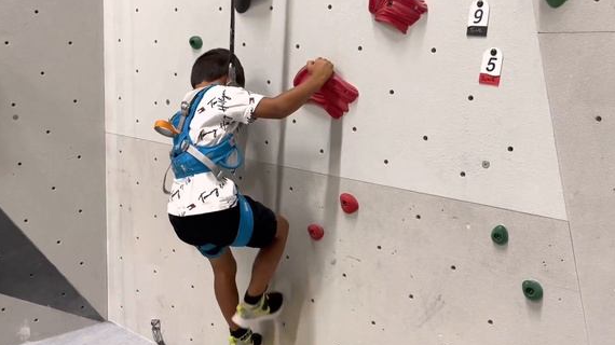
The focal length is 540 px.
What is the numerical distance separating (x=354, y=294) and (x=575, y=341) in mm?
506

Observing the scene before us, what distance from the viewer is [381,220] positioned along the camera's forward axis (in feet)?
4.25

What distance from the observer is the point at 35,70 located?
1.75 metres

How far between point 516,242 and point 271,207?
666 mm

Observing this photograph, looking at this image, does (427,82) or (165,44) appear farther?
(165,44)

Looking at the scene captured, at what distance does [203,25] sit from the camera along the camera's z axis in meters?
1.55

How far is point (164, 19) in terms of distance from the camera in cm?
165

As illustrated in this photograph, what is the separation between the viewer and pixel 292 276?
1.49 meters

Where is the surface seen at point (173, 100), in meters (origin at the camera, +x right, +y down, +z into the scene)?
(-0.42, -0.22, 1.68)

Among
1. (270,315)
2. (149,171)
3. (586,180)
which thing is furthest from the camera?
(149,171)

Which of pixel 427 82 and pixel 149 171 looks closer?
pixel 427 82

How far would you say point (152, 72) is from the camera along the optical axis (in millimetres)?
1728

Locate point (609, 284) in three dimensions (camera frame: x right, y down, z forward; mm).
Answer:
(562, 208, 1017)

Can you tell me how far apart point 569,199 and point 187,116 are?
88 cm

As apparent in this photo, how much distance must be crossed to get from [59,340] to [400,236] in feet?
4.46

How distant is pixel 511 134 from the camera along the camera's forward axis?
3.56 feet

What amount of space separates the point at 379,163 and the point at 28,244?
126cm

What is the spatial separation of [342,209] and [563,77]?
1.92 feet

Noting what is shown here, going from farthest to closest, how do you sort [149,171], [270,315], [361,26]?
[149,171]
[270,315]
[361,26]

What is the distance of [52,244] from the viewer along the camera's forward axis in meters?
1.88

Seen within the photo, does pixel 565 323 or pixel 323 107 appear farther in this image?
pixel 323 107

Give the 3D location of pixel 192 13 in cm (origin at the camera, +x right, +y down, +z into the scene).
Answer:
(-33, -46, 157)

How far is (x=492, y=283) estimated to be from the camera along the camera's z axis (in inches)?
45.3
